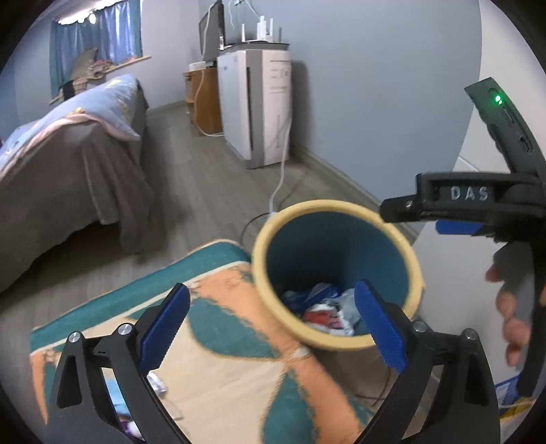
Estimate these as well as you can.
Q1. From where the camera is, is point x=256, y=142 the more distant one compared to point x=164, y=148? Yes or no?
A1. no

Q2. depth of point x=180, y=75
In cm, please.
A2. I'd estimate 216.0 cm.

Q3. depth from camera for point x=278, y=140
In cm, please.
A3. Around 94.9 cm.

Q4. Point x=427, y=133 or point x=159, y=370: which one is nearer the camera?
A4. Looks like point x=159, y=370.

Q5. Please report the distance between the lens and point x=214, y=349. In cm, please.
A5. Estimated at 21.9 cm.

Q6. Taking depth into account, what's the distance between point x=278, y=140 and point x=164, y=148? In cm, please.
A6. Just about 84.5 cm.

